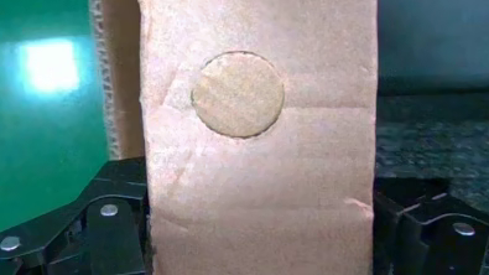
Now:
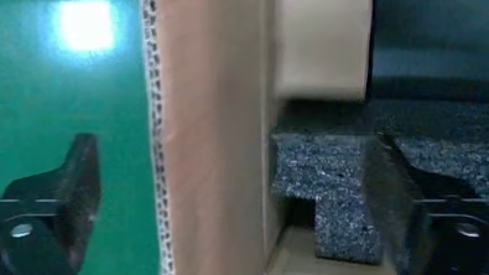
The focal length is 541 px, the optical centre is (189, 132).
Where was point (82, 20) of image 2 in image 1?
[47, 58]
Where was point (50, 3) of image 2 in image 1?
[15, 43]
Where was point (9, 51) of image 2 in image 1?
out of view
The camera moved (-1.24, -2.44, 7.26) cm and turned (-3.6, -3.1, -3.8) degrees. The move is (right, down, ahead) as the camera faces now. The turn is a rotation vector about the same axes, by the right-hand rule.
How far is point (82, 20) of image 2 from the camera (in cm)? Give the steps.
Match in image 1: (47, 58)
Lens distortion: small
With the camera's turn undone = (47, 58) rotated by (3.6, 3.1, 3.8) degrees = (83, 16)
Disparity in y = 16 − 20 = -4 px, too small to triangulate
Estimated depth ≈ 118.6 cm
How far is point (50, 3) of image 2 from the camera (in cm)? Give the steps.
Match in image 1: (15, 43)
Lens distortion: small
With the camera's turn undone = (15, 43) rotated by (3.6, 3.1, 3.8) degrees = (52, -1)
Disparity in y = -1 − 3 = -4 px, too small to triangulate
Estimated depth ≈ 119.9 cm
